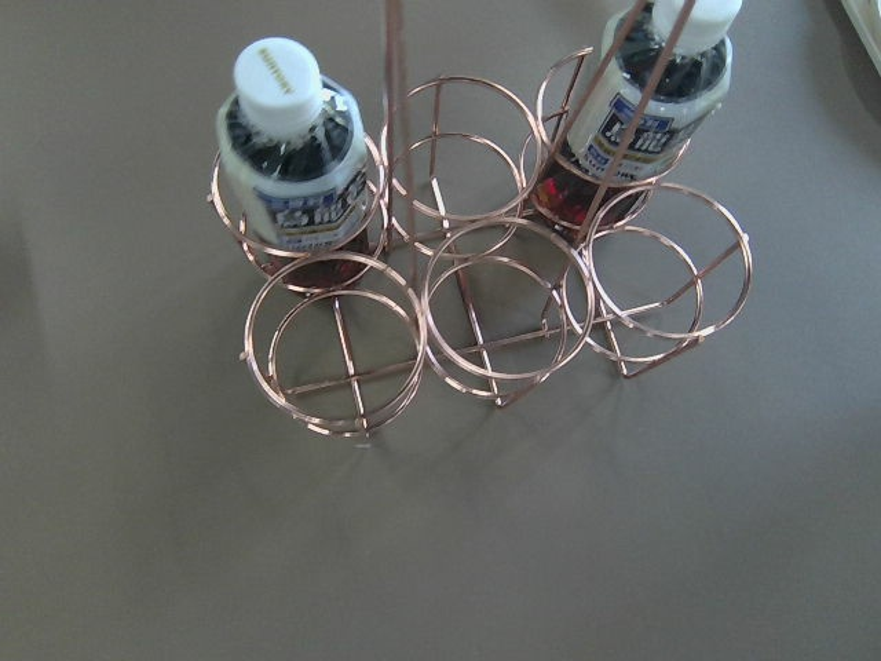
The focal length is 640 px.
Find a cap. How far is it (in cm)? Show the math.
Position in the image: (277, 76)
Opposite edges: (237, 88), (321, 88)
Apparent size = 321 − 237 = 84 px
Actual size ≈ 2.9 cm
Distance = focal length × actual size / apparent size = 640 × 2.9 / 84 = 22.1 cm
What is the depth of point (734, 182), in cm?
47.2
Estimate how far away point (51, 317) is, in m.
0.416
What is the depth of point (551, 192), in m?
0.384
